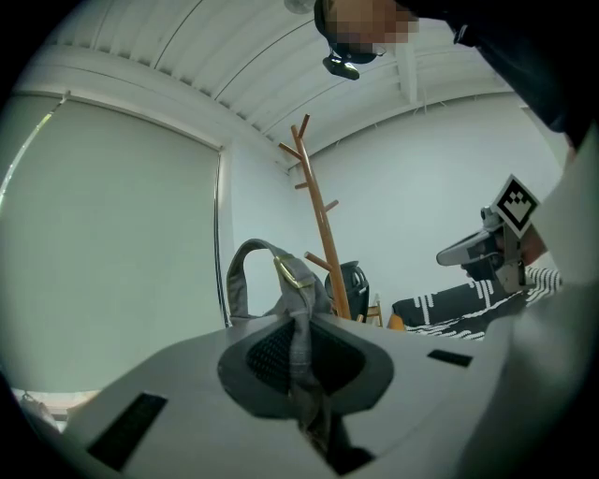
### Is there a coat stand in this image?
yes

